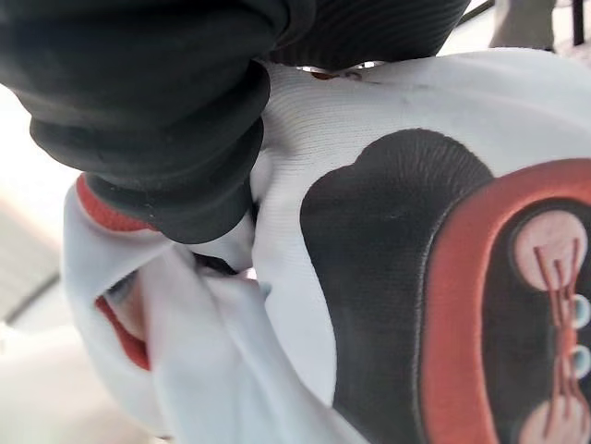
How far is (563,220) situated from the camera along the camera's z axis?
69mm

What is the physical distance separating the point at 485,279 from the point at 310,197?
4.7cm

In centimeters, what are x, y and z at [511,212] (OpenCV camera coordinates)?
(5.6, -0.5, 7.1)

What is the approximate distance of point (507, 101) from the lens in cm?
7.8

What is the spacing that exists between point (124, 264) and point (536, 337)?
0.10 meters

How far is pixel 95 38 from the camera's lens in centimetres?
3.3

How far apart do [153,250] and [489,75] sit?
10.4 centimetres

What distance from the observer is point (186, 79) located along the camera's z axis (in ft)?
0.14

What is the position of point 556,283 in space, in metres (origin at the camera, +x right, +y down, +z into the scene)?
(0.066, 0.012, 0.069)

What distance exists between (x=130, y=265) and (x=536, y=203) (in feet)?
0.34

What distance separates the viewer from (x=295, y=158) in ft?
0.23

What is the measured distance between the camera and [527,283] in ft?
0.23

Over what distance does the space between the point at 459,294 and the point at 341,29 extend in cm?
7.4

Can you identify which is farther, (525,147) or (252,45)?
(525,147)

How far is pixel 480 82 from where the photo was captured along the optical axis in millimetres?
81

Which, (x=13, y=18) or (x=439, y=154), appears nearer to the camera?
(x=13, y=18)

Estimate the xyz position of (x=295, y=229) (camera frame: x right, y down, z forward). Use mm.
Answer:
(4, -1, 73)

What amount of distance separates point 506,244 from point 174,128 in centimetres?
7.8

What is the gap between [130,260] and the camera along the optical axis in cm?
7.7

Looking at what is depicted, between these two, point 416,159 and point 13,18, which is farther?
point 416,159

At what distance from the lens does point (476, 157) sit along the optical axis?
7.3 centimetres
